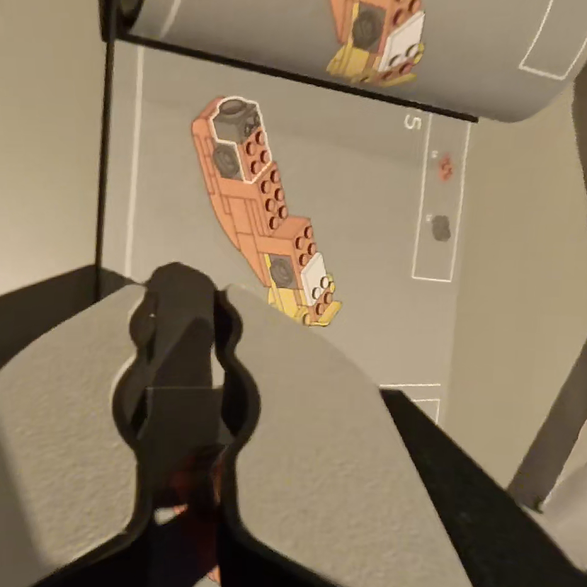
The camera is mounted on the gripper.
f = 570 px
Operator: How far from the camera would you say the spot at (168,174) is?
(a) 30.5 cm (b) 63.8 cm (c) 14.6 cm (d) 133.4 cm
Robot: (c) 14.6 cm
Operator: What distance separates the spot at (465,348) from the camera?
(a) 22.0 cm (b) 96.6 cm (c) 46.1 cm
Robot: (a) 22.0 cm
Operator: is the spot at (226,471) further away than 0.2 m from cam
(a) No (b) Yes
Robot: (a) No
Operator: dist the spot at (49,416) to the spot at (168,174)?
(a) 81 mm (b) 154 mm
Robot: (a) 81 mm
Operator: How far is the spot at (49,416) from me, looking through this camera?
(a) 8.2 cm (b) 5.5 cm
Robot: (a) 8.2 cm
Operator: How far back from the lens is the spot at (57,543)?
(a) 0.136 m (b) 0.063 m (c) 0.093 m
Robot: (b) 0.063 m
